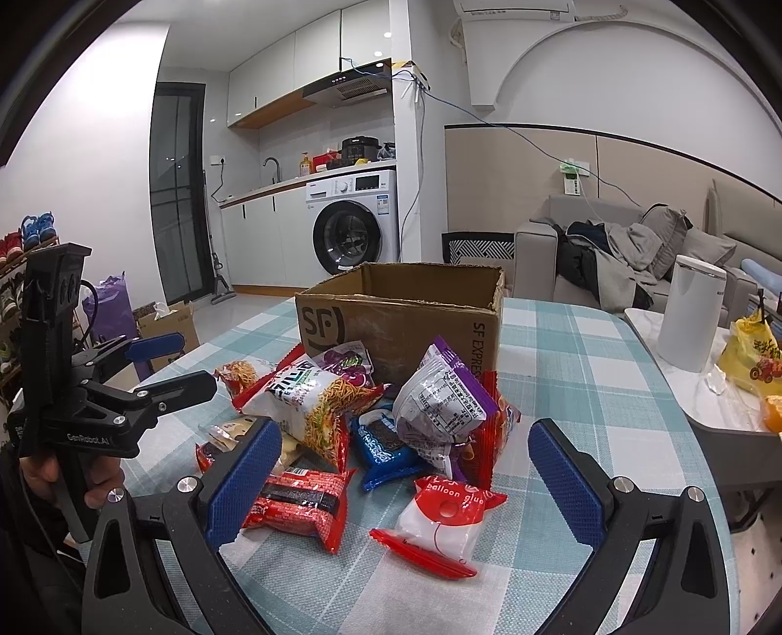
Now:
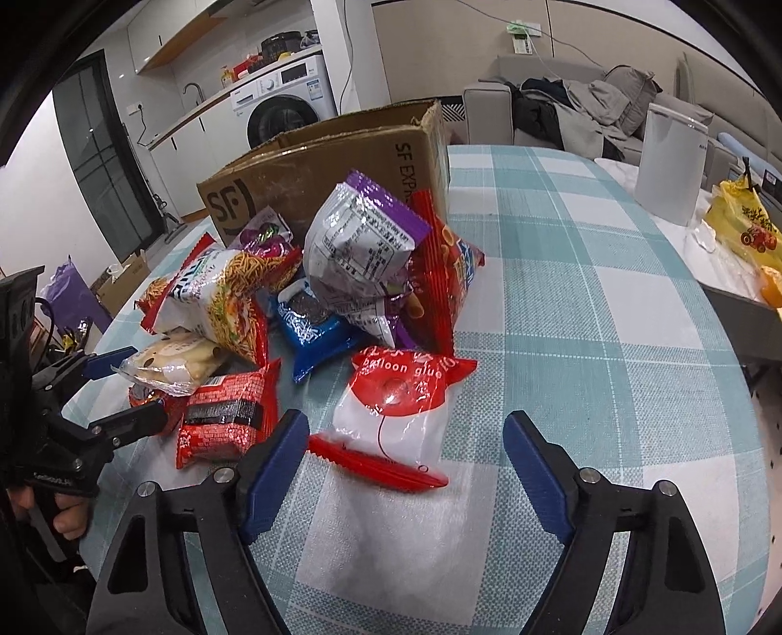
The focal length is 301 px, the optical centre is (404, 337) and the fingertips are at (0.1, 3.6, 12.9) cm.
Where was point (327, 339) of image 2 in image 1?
[396, 462]
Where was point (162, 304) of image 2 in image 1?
[258, 393]
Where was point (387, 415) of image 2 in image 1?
[442, 524]
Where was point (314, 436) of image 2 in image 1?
[379, 530]
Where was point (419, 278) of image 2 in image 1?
[475, 432]
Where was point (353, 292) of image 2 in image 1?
[431, 436]
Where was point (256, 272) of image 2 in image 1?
[349, 397]
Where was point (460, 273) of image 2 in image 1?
[504, 431]
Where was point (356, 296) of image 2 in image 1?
[431, 439]
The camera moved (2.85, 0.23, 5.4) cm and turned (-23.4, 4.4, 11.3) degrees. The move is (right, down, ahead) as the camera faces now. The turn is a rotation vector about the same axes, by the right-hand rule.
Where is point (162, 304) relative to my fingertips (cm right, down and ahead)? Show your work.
Same point in image 1: (258, 393)
Lens distortion: too large to triangulate
Estimated depth ≈ 13.7 cm
Right of the camera ≈ -14.6 cm
Down from the camera ≈ -2.0 cm
From the fingertips = (right, down, depth) - fingertips = (-14.6, -2.0, 13.7) - (0.1, 3.6, 12.9) = (-14.7, -5.6, 0.8) cm
If I closed now, would that point be between the fingertips? no
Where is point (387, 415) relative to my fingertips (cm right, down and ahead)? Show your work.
Same point in image 1: (442, 524)
Lens distortion: too large to triangulate
Estimated depth ≈ 11.4 cm
Right of the camera = (x - centre x) · depth / focal length = (387 - 404) · 11.4 / 301 = -0.6 cm
Down from the camera = (y - centre y) · depth / focal length = (415 - 337) · 11.4 / 301 = 3.0 cm
From the fingertips = (right, down, depth) - fingertips = (-0.6, 3.0, 11.4) - (0.1, 3.6, 12.9) = (-0.7, -0.6, -1.5) cm
If I closed now, would that point be between the fingertips? yes
